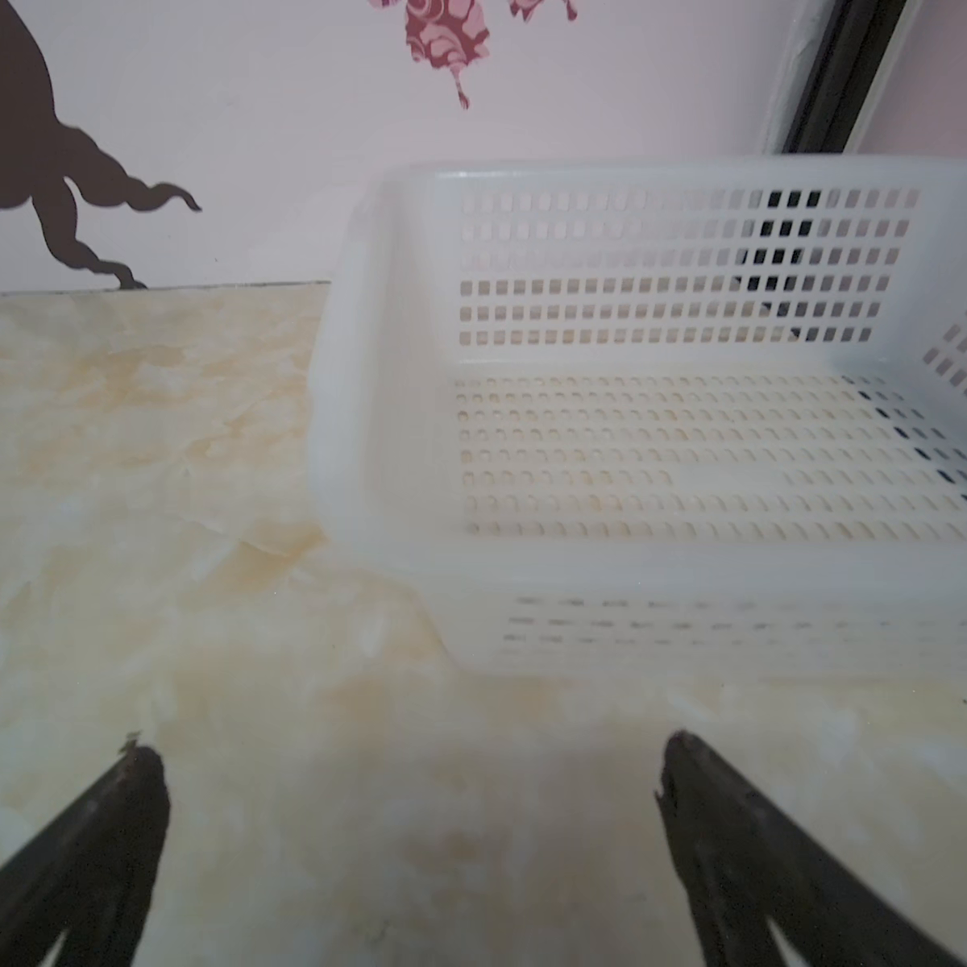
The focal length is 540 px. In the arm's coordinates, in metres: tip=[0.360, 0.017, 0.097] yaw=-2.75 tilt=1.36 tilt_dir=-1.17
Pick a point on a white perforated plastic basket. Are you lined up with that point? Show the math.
White perforated plastic basket: pixel (765, 414)
Spot straight below the gripper: (420, 919)
Offset right in the picture ≈ 0.193 m
Offset up in the picture ≈ 0.200 m
Picture right, in the arm's axes = (cos(yaw), sin(yaw)) = (cos(-2.75), sin(-2.75)) = (-0.924, -0.382)
Picture up, in the arm's axes = (-sin(yaw), cos(yaw)) = (0.382, -0.924)
Move = offset right × picture right + offset up × picture up = 0.193 × (-0.924, -0.382) + 0.200 × (0.382, -0.924) = (-0.102, -0.259) m
New position = tip + move = (0.360, 0.017) + (-0.102, -0.259) = (0.258, -0.242) m
Distance to move = √((-0.102)² + (-0.259)²) = 0.278 m
Lined up (within 0.02 m)? 0.278 ≥ 0.02, so no
